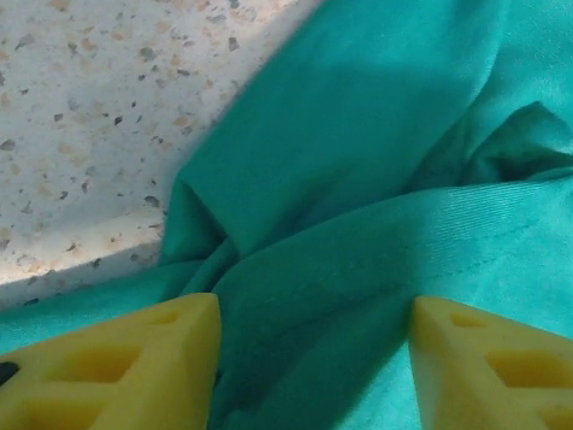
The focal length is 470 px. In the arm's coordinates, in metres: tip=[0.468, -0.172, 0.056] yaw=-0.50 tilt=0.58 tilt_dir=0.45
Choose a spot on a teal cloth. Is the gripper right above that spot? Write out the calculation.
Teal cloth: pixel (400, 159)
Going straight down, the gripper lands at: (305, 310)
Gap right in the picture ≈ 0.033 m
Gap up in the picture ≈ 0.031 m
Picture right, in the arm's axes = (cos(yaw), sin(yaw)) = (cos(-0.50), sin(-0.50)) = (0.878, -0.479)
Picture up, in the arm's axes = (-sin(yaw), cos(yaw)) = (0.479, 0.878)
Move = gap right × picture right + gap up × picture up = 0.033 × (0.878, -0.479) + 0.031 × (0.479, 0.878) = (0.044, 0.011) m
New position = tip + move = (0.468, -0.172) + (0.044, 0.011) = (0.512, -0.161) m
Distance to move = √(0.044² + 0.011²) = 0.045 m
Lined up (within 0.02 m)? 0.045 ≥ 0.02, so no
